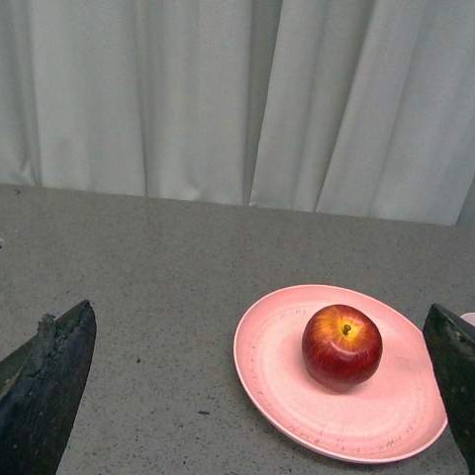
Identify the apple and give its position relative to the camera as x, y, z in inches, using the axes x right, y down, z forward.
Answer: 4.7, 3.8, 15.1
